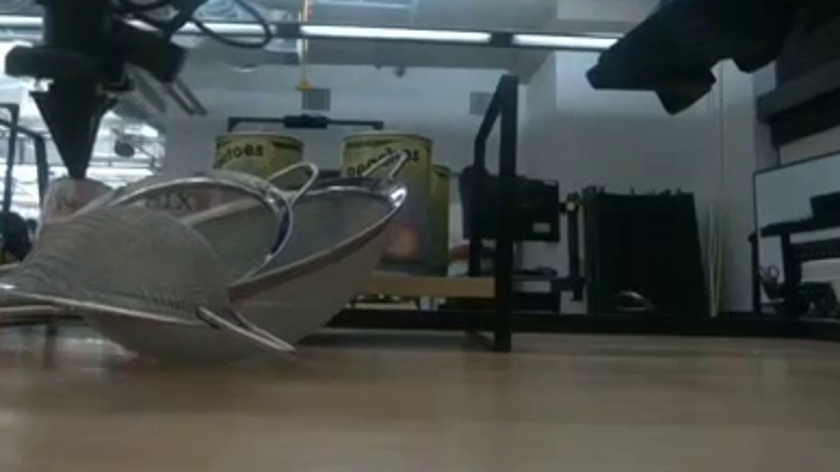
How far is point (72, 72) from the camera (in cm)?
49.5
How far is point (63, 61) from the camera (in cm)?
49.3
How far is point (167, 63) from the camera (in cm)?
56.9
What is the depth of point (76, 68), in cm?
49.5
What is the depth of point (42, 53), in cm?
49.0
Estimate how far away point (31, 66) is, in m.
0.49
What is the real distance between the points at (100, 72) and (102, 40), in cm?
4.7
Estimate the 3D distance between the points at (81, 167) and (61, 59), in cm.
11.9
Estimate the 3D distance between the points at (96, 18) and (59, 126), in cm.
9.2
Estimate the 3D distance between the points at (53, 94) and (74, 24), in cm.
5.7
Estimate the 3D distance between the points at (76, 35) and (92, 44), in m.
0.01
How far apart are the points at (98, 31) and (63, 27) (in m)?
0.03
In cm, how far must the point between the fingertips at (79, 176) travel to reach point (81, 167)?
1.1
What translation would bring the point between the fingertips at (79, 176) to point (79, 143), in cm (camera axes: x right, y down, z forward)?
0.6, -2.6, -1.5
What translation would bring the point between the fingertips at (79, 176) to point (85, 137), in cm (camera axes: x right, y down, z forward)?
1.2, -3.1, -1.7
